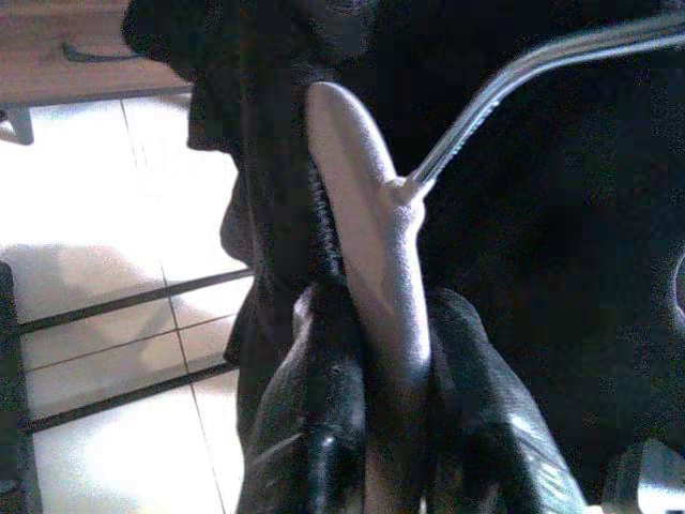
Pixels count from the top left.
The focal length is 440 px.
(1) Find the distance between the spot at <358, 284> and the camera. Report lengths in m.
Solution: 0.072 m
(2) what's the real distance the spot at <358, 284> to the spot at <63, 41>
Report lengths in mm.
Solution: 737 mm
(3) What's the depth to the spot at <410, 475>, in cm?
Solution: 6.9 cm
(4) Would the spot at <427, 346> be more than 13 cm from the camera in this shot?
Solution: no
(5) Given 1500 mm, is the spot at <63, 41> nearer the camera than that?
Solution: yes
